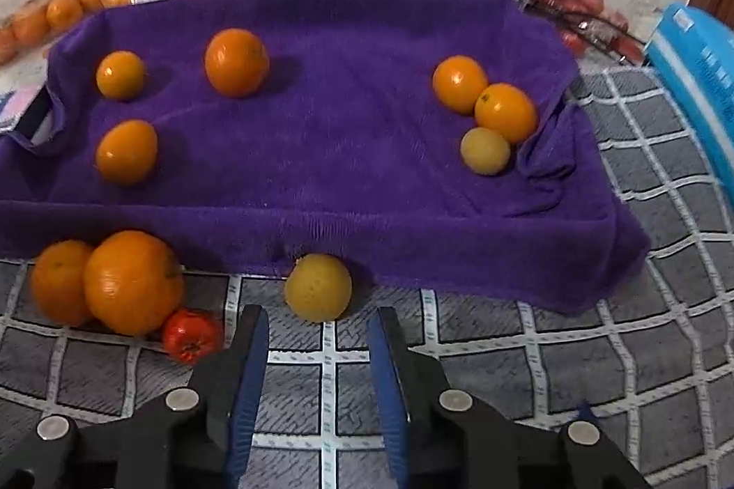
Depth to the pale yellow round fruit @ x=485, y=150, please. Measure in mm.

198 mm.

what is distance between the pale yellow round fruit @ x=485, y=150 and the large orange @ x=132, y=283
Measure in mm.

roughly 169 mm

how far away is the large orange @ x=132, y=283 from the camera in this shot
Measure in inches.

Maybe 6.0 in.

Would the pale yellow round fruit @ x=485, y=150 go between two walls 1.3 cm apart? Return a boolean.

false

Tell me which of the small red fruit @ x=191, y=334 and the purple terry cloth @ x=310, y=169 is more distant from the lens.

I'd go with the purple terry cloth.

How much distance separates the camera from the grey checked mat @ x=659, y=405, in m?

0.127 m from the camera.

